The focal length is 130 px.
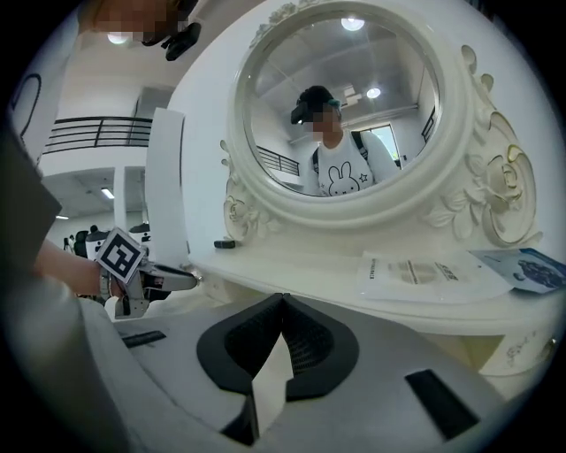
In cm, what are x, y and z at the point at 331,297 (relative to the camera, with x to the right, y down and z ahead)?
(4.2, 6.2, 10.3)

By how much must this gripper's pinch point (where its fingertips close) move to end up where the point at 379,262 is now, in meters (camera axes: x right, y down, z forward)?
(0.127, -0.007, 0.035)

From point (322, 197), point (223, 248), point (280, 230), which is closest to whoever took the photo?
point (322, 197)

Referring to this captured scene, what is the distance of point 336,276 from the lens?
14.2cm

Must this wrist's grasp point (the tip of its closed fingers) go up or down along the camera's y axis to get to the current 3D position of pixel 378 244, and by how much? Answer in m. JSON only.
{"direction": "up", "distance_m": 0.027}

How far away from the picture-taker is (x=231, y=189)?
0.350 metres

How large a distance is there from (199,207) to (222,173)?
0.301 meters

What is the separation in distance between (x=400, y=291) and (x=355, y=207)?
0.370 ft

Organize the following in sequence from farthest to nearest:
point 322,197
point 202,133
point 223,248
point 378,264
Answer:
point 202,133 → point 223,248 → point 322,197 → point 378,264

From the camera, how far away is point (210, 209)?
483mm

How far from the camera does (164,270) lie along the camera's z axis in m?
0.220

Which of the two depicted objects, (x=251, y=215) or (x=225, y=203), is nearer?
(x=251, y=215)

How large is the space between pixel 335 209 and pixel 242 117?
361 millimetres

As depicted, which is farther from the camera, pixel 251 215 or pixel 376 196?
pixel 251 215

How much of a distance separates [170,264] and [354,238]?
1102 mm

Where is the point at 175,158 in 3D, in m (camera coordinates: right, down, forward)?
(-0.807, -0.503, 0.777)

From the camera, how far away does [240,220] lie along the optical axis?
329 mm

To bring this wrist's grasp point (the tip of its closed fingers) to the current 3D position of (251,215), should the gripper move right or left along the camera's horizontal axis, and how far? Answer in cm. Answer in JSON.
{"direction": "left", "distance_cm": 6.8}

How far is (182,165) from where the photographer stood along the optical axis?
30.94 inches

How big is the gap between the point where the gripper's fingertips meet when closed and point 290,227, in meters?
0.152

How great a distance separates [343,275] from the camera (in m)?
0.140

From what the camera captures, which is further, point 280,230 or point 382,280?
point 280,230

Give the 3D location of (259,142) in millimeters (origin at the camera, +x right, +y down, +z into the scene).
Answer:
(-61, -216, 307)

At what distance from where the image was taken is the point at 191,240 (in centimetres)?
78.3

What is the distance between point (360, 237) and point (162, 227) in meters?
1.089

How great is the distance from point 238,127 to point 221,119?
161 mm

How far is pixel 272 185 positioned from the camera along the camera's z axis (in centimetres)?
25.2
